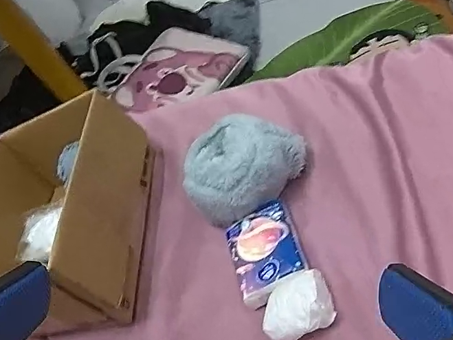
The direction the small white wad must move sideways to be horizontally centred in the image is left.
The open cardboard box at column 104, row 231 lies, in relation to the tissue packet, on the left side of it in the image.
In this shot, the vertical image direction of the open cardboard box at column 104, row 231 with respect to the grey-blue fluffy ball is down.
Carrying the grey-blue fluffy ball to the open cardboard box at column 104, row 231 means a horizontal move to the left in the frame.
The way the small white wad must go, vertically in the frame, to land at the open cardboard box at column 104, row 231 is up.
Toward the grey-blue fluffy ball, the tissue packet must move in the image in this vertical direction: up.
